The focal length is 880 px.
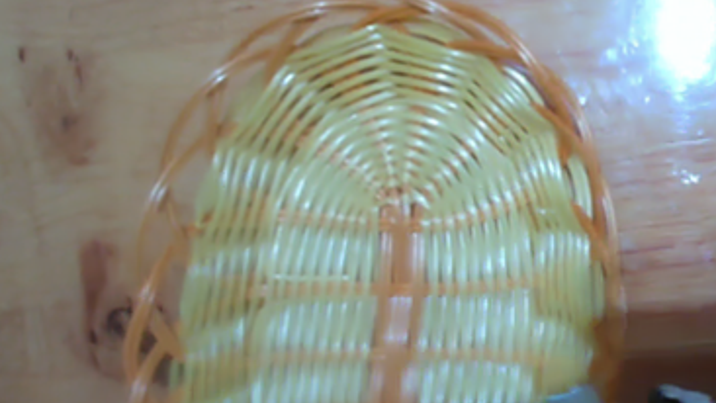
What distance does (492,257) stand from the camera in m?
0.274

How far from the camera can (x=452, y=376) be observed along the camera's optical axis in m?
0.280

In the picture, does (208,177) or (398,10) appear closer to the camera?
(398,10)

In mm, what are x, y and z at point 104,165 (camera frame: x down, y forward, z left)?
(-13, 328, 88)

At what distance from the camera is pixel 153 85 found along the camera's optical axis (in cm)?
32.1

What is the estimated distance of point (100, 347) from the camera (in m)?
0.332

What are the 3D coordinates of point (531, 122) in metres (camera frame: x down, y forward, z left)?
(-0.023, 0.254, -0.050)

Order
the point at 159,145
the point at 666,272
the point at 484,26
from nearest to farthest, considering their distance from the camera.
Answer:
the point at 484,26
the point at 666,272
the point at 159,145

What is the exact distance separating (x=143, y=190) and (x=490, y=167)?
12.6cm

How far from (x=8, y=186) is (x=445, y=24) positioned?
18.0 centimetres

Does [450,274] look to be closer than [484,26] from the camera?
No

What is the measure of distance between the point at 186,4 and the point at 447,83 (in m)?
0.103

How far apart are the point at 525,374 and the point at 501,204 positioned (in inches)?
2.11

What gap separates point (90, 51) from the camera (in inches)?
12.91

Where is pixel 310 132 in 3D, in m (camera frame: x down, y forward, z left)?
(-0.022, 0.289, 0.015)

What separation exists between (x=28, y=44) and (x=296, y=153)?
0.114 m

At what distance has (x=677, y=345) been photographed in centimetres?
26.7

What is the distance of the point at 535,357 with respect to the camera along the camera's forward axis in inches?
10.59

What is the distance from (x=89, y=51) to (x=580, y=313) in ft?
0.638

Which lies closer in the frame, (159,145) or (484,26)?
(484,26)

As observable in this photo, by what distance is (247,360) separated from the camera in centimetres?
30.1

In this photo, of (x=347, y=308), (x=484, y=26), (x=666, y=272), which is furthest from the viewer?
(x=347, y=308)

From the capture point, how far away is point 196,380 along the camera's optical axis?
30.2 cm
